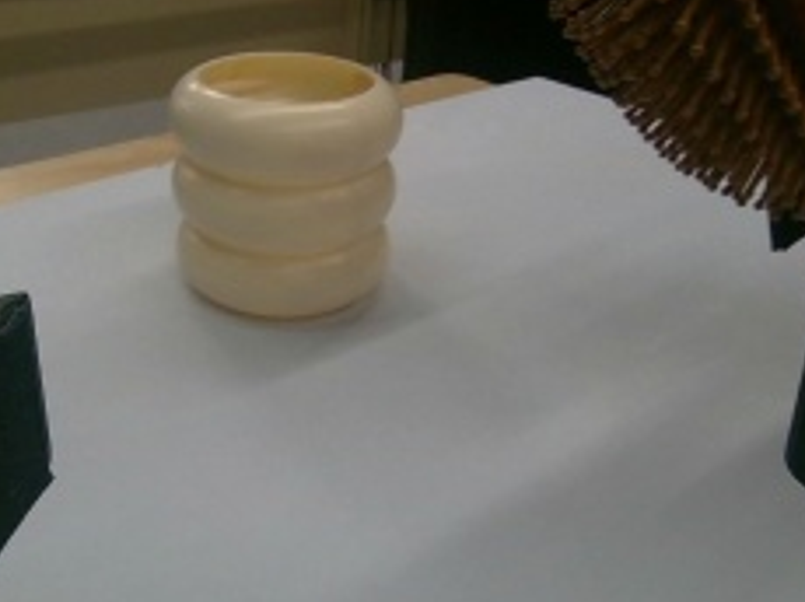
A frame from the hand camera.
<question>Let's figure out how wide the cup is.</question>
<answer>~0.097 metres</answer>
